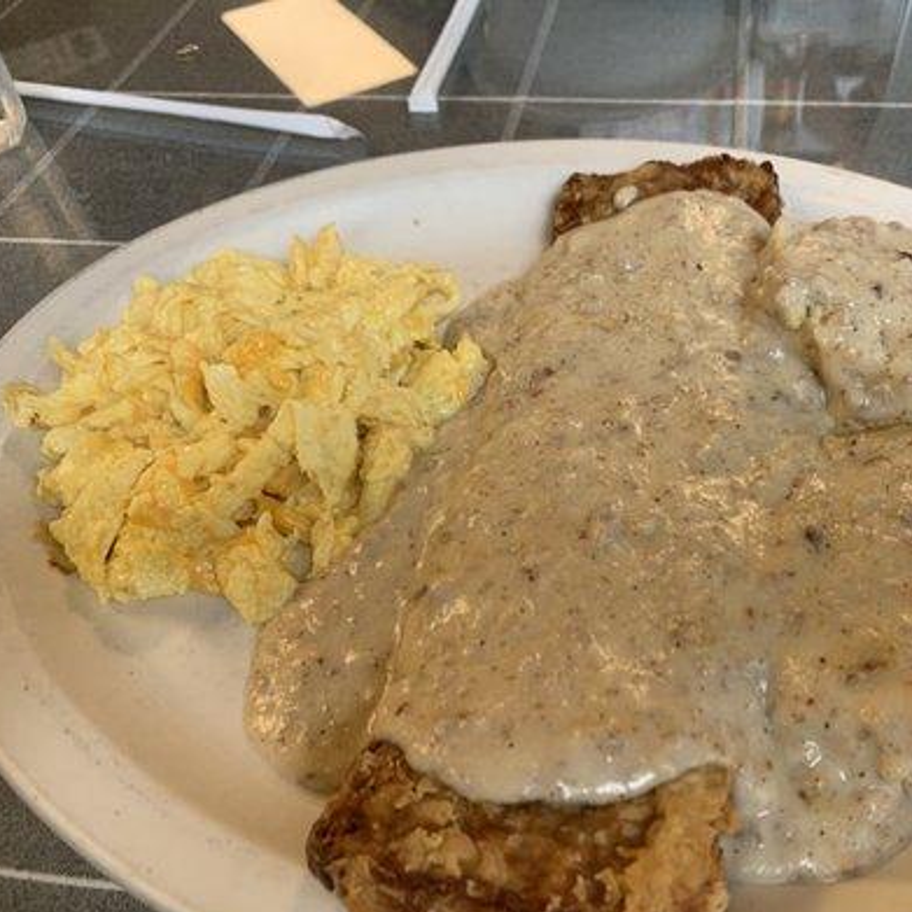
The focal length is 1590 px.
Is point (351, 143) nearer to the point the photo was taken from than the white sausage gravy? no
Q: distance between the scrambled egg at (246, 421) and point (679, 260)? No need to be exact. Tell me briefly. Around 12 cm, point to point.
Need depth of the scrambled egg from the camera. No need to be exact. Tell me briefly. 38 cm.
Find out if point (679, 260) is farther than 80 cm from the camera no
